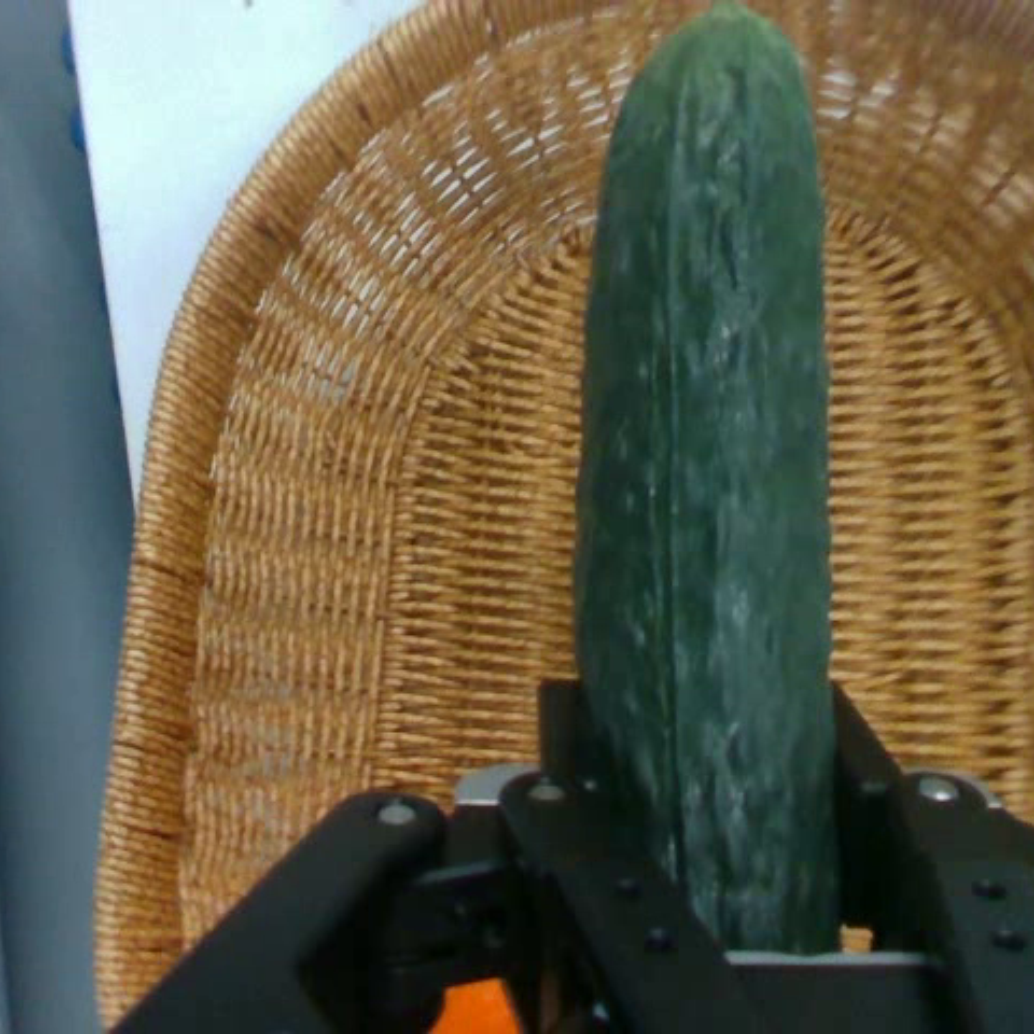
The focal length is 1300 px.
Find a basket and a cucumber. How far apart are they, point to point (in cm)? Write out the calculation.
Basket: pixel (350, 604), depth ≈ 38.0 cm
Cucumber: pixel (703, 528), depth ≈ 14.8 cm
Offset across the image ≈ 6.7 cm
Depth offset = 38.0 - 14.8 = 23.2 cm
Straight-line distance = √(offset across the image² + depth offset²) = √(6.7² + 23.2²) = 24.1 cm
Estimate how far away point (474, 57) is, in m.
0.350
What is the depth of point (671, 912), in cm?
10.8
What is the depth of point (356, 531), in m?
0.383
